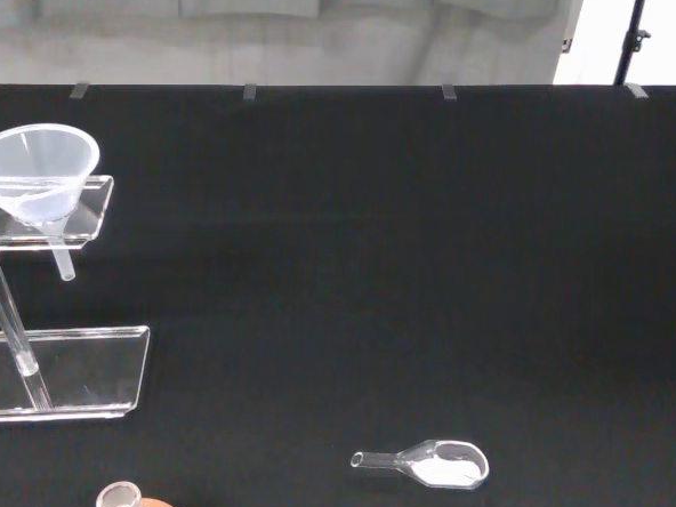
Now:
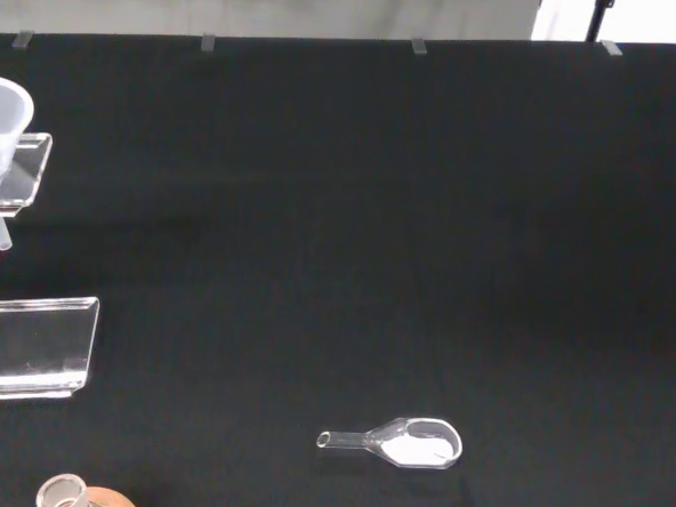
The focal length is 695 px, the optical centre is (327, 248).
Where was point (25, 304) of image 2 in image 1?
[83, 332]
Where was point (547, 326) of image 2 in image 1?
[572, 355]
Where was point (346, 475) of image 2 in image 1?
[378, 493]
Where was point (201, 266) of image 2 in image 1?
[242, 298]
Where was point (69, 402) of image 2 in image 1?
[121, 422]
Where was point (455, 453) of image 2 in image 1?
[482, 475]
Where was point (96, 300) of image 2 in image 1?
[147, 329]
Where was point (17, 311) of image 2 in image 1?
[76, 338]
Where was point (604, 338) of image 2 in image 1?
[628, 368]
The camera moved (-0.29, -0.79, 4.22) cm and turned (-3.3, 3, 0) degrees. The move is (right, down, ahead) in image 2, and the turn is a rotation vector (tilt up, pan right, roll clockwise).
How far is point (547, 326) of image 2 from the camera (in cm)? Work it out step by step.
Same point in image 1: (572, 355)
Lens distortion: small
Corrected for the turn = (572, 355) rotated by (3.3, -3, 0) degrees = (530, 313)
Shift in x = 530 - 547 = -17 px
Pixels from centre = 530 - 327 = 203 px
Depth = (focal length · move right - pixels from centre · move ahead) / shift = (695 · (-0.29) - 203 · 4.22) / (-17) = (-201.55 - 856.66) / (-17) = -1058.21 / (-17) = 62.2 cm
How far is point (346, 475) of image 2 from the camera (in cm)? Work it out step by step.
Same point in image 1: (378, 493)
Lens distortion: small
Corrected for the turn = (378, 493) rotated by (3.3, -3, 0) degrees = (341, 448)
Shift in y = 448 - 475 = -27 px
Pixels from centre = 448 - 248 = 200 px
Depth = (focal length · move down - pixels from centre · move ahead) / shift = (695 · (-0.79) - 200 · 4.22) / (-27) = (-549.05 - 844) / (-27) = -1393.05 / (-27) = 51.6 cm
